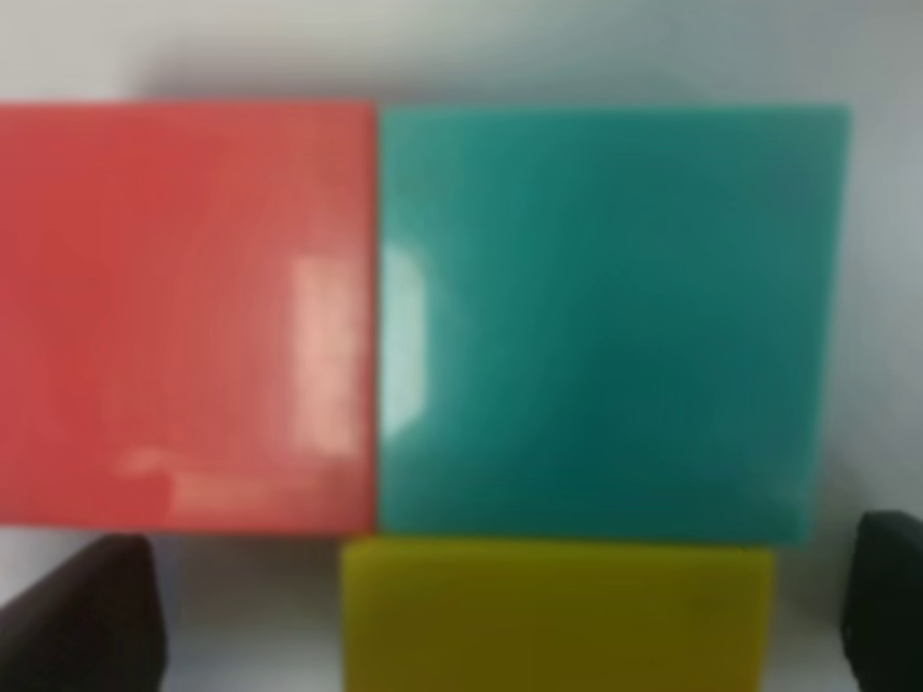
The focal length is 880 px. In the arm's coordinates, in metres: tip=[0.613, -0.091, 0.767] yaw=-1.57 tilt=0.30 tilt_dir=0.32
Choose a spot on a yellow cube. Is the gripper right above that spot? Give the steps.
Yellow cube: pixel (447, 616)
Spot straight below the gripper: (482, 565)
Gap right in the picture ≈ -0.003 m
Gap up in the picture ≈ 0.005 m, ignoring height (the point only appears below the landing spot because of the viewpoint)
Picture right, in the arm's axes = (cos(yaw), sin(yaw)) = (cos(-1.57), sin(-1.57)) = (0.001, -1.000)
Picture up, in the arm's axes = (-sin(yaw), cos(yaw)) = (1.000, 0.001)
Move = gap right × picture right + gap up × picture up = -0.003 × (0.001, -1.000) + 0.005 × (1.000, 0.001) = (0.005, 0.003) m
Target = tip + move = (0.613, -0.091) + (0.005, 0.003) = (0.618, -0.088) m
Distance to move = √(0.005² + 0.003²) = 0.006 m
Lined up (within 0.02 m)? 0.006 < 0.02, so yes
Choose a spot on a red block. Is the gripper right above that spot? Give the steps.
Red block: pixel (188, 244)
Spot straight below the gripper: (482, 565)
Gap right in the picture ≈ -0.029 m
Gap up in the picture ≈ 0.043 m
Picture right, in the arm's axes = (cos(yaw), sin(yaw)) = (cos(-1.57), sin(-1.57)) = (0.001, -1.000)
Picture up, in the arm's axes = (-sin(yaw), cos(yaw)) = (1.000, 0.001)
Move = gap right × picture right + gap up × picture up = -0.029 × (0.001, -1.000) + 0.043 × (1.000, 0.001) = (0.043, 0.029) m
Target = tip + move = (0.613, -0.091) + (0.043, 0.029) = (0.656, -0.062) m
Distance to move = √(0.043² + 0.029²) = 0.052 m
Lined up (within 0.02 m)? 0.052 ≥ 0.02, so no
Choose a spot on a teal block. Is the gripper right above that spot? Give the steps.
Teal block: pixel (607, 277)
Spot straight below the gripper: (482, 565)
Gap right in the picture ≈ 0.012 m
Gap up in the picture ≈ 0.041 m
Picture right, in the arm's axes = (cos(yaw), sin(yaw)) = (cos(-1.57), sin(-1.57)) = (0.001, -1.000)
Picture up, in the arm's axes = (-sin(yaw), cos(yaw)) = (1.000, 0.001)
Move = gap right × picture right + gap up × picture up = 0.012 × (0.001, -1.000) + 0.041 × (1.000, 0.001) = (0.041, -0.012) m
Target = tip + move = (0.613, -0.091) + (0.041, -0.012) = (0.654, -0.103) m
Distance to move = √(0.041² + (-0.012)²) = 0.043 m
Lined up (within 0.02 m)? 0.043 ≥ 0.02, so no
